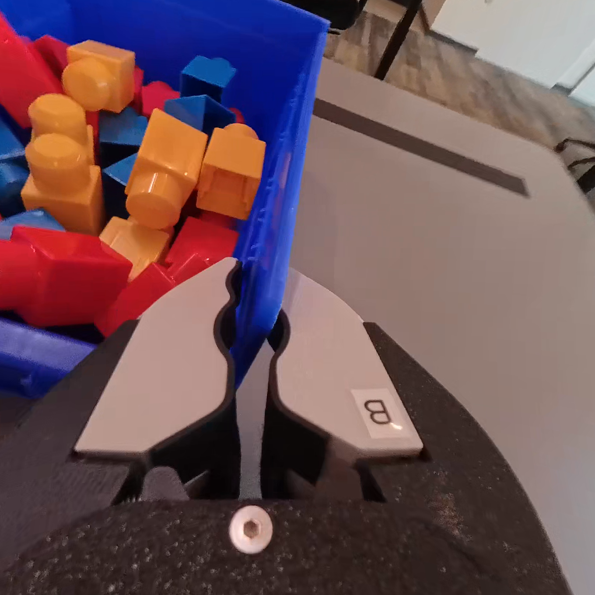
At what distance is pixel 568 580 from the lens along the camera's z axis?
0.631 ft

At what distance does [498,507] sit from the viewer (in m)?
0.062

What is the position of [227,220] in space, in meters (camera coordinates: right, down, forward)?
(-0.043, -0.046, 0.202)

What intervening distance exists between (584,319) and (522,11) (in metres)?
4.698

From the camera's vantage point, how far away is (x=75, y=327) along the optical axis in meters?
0.154

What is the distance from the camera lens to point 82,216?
167mm

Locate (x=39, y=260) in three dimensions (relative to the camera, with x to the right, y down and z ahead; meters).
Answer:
(-0.095, -0.014, 0.118)

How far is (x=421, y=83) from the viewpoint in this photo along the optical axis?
2846mm

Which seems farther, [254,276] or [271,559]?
[254,276]

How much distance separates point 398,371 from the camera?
0.085 m

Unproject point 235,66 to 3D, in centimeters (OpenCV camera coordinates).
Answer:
(-5.2, -18.7, 27.4)

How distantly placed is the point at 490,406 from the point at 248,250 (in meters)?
0.187

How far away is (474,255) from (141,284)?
0.295 meters

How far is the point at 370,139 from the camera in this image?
0.405m

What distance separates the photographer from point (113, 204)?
0.188 metres

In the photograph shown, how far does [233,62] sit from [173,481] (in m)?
0.309

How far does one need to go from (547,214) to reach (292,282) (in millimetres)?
440

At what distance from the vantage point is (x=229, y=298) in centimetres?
10.1

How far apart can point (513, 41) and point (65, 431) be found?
5.069 meters
